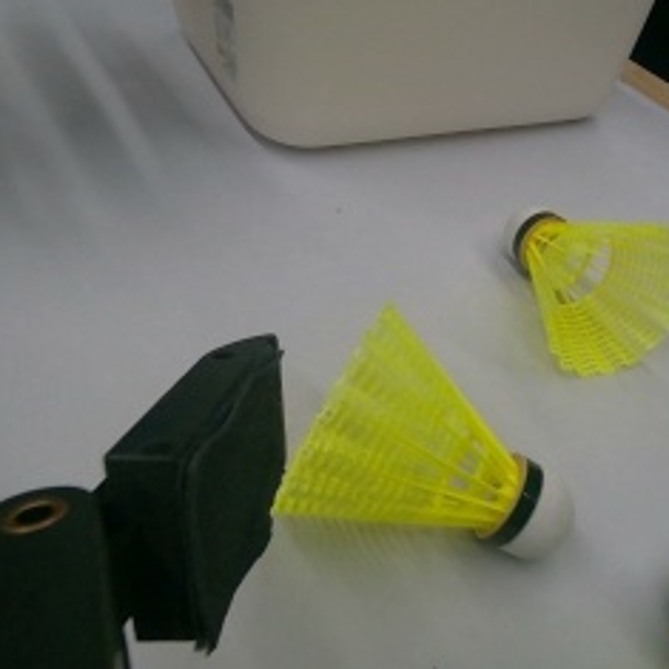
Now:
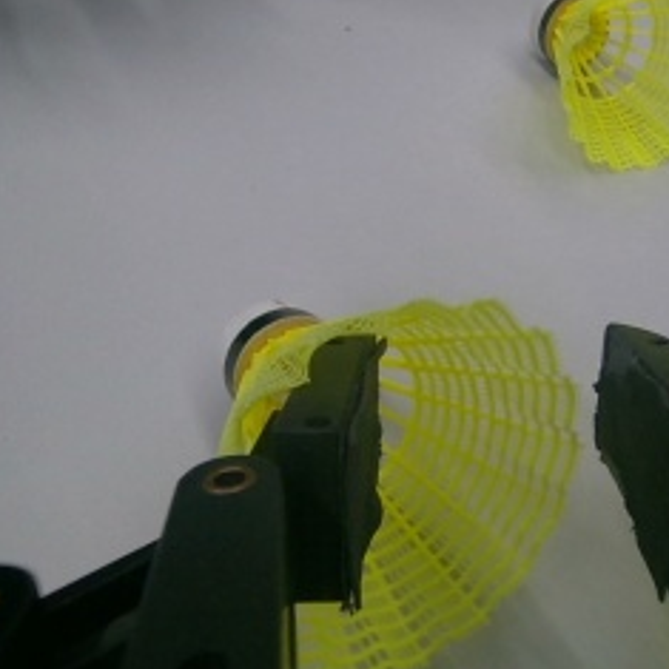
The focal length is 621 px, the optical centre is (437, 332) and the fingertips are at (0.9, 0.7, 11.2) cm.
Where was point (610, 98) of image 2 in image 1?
[573, 304]
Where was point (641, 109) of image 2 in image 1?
[599, 318]
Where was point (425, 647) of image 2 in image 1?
out of view
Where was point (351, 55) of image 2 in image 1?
[344, 238]
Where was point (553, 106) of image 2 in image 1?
[524, 305]
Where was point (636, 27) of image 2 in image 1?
[596, 249]
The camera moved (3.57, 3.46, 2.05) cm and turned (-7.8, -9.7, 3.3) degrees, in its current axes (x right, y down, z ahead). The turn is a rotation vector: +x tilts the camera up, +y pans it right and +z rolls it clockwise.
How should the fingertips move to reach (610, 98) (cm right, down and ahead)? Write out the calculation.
In image 1: (573, 304)
Lens distortion: small
Without the rotation = (573, 304) rotated by (7.8, 9.7, -3.3) degrees = (688, 203)
Parallax in y = 203 - 98 = 105 px
Pixels from centre = 203 - 332 = -129 px
Depth = (focal length * move down - pixels from centre * move ahead) / parallax = (621 * 3.46 - (-129) * 2.05) / 105 = (2148.66 - (-264.45)) / 105 = 2413.11 / 105 = 23.0 cm
Right of the camera = (x - centre x) * depth / focal length = (610 - 437) * 23.0 / 621 = 6.4 cm
Down from the camera = (y - centre y) * depth / focal length = (98 - 332) * 23.0 / 621 = -8.7 cm
Offset = (right, down, depth) - fingertips = (6.4, -8.7, 23.0) - (0.9, 0.7, 11.2) = (5.5, -9.4, 11.8) cm
Would the fingertips close on that exact spot? no
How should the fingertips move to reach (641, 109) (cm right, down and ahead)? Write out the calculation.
In image 1: (599, 318)
Lens distortion: small
Without the rotation = (599, 318) rotated by (7.8, 9.7, -3.3) degrees = (717, 216)
Parallax in y = 216 - 109 = 107 px
Pixels from centre = 216 - 332 = -116 px
Depth = (focal length * move down - pixels from centre * move ahead) / parallax = (621 * 3.46 - (-116) * 2.05) / 107 = (2148.66 - (-237.8)) / 107 = 2386.46 / 107 = 22.3 cm
Right of the camera = (x - centre x) * depth / focal length = (641 - 437) * 22.3 / 621 = 7.3 cm
Down from the camera = (y - centre y) * depth / focal length = (109 - 332) * 22.3 / 621 = -8.0 cm
Offset = (right, down, depth) - fingertips = (7.3, -8.0, 22.3) - (0.9, 0.7, 11.2) = (6.4, -8.7, 11.1) cm
Would the fingertips close on that exact spot? no
